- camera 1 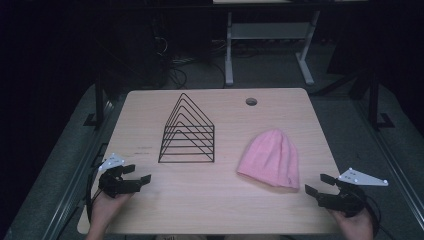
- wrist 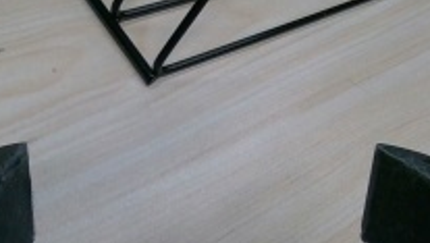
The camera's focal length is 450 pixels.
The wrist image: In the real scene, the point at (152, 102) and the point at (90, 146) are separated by 3.0 cm, point to point.
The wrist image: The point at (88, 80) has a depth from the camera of 16.6 cm.
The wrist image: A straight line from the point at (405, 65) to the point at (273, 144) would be 8.8 cm long.
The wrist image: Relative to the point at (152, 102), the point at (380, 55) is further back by 5.2 cm.
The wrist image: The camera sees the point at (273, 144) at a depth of 17.3 cm.
